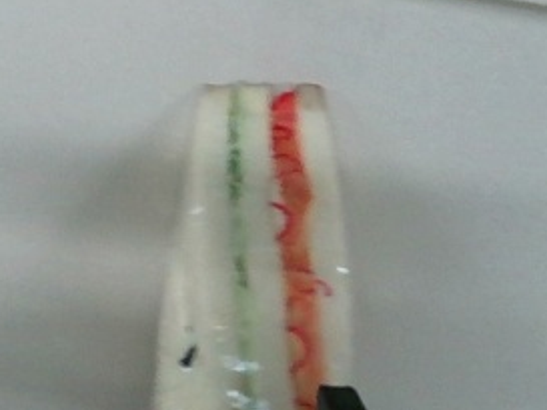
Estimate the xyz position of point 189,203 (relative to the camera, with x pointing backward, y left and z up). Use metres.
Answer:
(-0.292, 0.032, 0.001)

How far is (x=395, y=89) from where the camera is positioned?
316mm

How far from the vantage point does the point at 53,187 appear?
0.982ft

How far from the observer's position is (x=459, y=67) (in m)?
0.319

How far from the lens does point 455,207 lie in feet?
1.092

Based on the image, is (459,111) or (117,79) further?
(459,111)

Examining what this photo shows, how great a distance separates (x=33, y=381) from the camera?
31.8 cm

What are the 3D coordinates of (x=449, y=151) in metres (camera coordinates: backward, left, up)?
(-0.326, -0.070, 0.022)

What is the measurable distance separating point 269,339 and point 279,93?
0.092 metres

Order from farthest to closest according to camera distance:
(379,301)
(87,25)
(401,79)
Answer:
(379,301) > (401,79) > (87,25)

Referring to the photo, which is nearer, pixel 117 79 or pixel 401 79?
pixel 117 79

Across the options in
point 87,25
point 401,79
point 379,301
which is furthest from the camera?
point 379,301

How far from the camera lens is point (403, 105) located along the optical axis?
1.044 ft

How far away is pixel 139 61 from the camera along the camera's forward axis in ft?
0.963

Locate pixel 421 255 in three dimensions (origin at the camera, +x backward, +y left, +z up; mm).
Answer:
(-335, -59, -20)

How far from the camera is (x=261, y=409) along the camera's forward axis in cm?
28.8

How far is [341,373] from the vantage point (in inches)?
11.75

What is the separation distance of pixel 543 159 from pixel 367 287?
88mm

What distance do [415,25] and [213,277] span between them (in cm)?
12.6

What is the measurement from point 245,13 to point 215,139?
0.051 meters

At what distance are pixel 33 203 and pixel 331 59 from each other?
0.429 ft

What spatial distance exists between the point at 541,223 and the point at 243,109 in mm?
137

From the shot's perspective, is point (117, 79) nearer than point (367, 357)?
Yes
